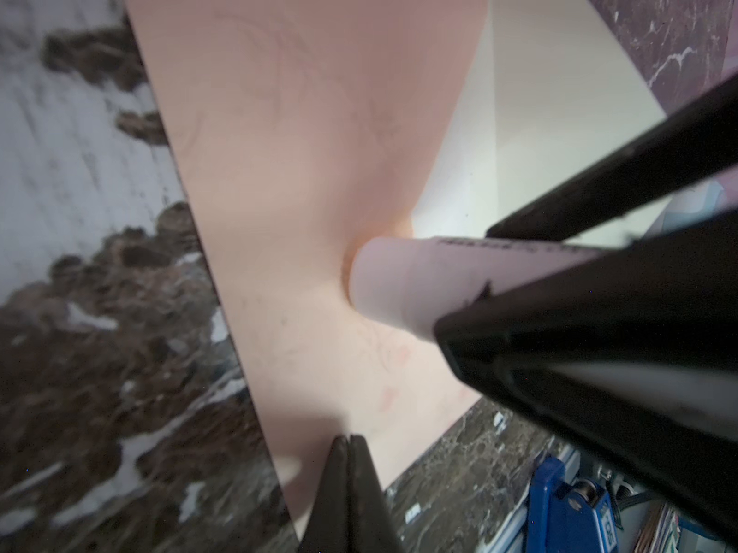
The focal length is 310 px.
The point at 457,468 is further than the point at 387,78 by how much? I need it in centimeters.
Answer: 6.1 centimetres
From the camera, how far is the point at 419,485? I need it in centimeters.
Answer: 13.0 centimetres
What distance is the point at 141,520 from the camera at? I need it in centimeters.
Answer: 6.4 centimetres
